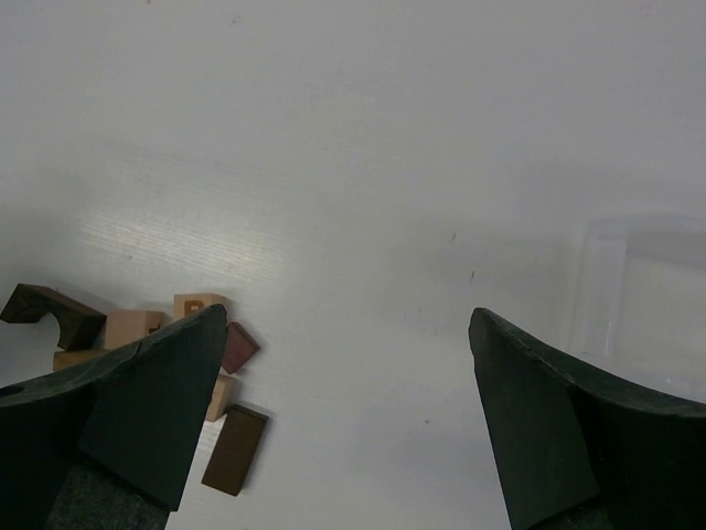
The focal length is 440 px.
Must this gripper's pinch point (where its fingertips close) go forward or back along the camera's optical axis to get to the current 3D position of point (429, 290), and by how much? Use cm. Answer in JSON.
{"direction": "forward", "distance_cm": 21.2}

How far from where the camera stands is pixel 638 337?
36.1 centimetres

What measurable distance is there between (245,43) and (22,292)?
275mm

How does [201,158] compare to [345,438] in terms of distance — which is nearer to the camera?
[345,438]

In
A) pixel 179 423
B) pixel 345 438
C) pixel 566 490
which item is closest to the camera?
pixel 566 490

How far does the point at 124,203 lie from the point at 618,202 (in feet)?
1.40

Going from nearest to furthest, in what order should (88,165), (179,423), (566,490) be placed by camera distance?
(566,490)
(179,423)
(88,165)

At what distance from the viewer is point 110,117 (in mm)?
377

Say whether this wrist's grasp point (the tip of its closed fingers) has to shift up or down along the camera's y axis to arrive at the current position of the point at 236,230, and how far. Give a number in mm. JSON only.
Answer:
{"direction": "up", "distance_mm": 46}

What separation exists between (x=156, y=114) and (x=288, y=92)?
0.12 meters

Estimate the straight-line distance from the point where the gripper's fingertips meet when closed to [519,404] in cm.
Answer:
6.5

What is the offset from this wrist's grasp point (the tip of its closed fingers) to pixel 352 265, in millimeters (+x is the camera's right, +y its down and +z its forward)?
(-3, -16, 214)

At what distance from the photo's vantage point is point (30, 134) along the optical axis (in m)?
0.37

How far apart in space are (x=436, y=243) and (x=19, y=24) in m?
0.42

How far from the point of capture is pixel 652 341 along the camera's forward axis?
36.0cm

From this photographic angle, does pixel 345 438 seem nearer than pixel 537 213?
Yes

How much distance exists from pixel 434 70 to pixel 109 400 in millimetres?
385

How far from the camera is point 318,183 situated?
1.223ft

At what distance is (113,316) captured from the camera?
32.6 centimetres

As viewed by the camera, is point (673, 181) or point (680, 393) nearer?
point (680, 393)

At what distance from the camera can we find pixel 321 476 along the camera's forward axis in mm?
339

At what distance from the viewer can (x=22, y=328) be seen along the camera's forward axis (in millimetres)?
349

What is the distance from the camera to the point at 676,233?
0.38m

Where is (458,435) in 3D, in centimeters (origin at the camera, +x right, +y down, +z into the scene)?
(7.7, 13.8, 34.6)

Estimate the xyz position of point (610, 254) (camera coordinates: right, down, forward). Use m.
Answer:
(0.213, -0.007, 0.370)

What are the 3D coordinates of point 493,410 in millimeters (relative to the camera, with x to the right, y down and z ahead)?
(37, 42, 123)
